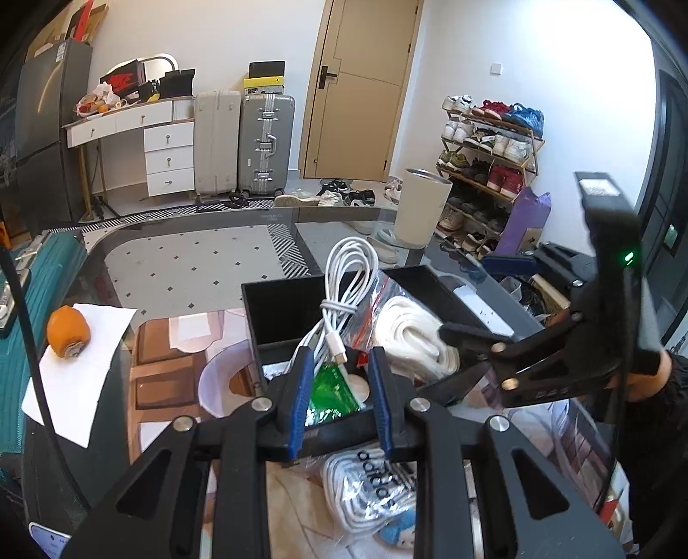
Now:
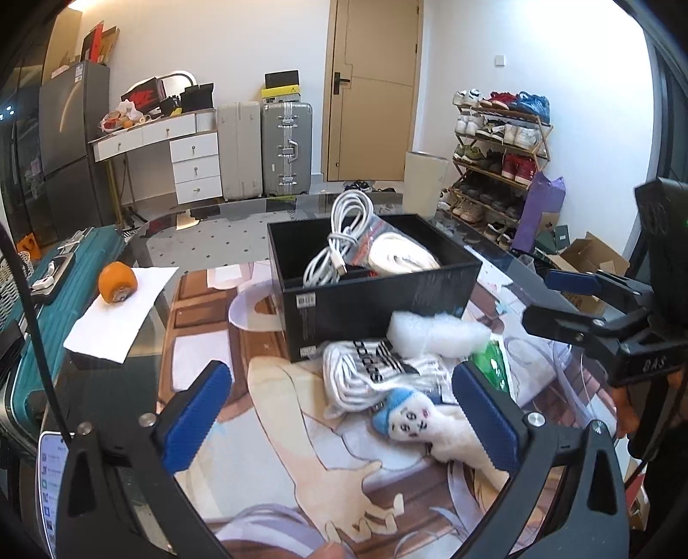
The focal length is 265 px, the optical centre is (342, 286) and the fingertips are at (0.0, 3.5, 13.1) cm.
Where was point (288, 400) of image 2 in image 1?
[286, 516]
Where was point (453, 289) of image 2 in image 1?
[469, 378]
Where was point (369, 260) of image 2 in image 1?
[374, 342]
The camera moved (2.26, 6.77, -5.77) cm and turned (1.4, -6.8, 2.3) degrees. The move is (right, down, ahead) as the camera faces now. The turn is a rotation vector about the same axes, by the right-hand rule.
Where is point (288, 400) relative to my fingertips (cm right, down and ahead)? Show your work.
In image 1: (286, 516)
Lens distortion: too large to triangulate
Depth ≈ 17.9 cm
Right of the camera ≈ -4.0 cm
Down from the camera ≈ 8.4 cm
Offset = (right, down, depth) - fingertips = (-4.0, 8.4, 17.9) - (0.0, 3.5, 13.1) = (-4.0, 4.9, 4.8) cm
If I closed now, would that point be between the fingertips? no
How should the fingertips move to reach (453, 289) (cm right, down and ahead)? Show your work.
In image 1: (469, 378)
Lens distortion: too large to triangulate
Depth ≈ 21.9 cm
Right of the camera ≈ 9.8 cm
Down from the camera ≈ 0.3 cm
Offset = (right, down, depth) - fingertips = (9.8, 0.3, 21.9) - (0.0, 3.5, 13.1) = (9.8, -3.2, 8.8) cm
If I closed now, would that point be between the fingertips? no
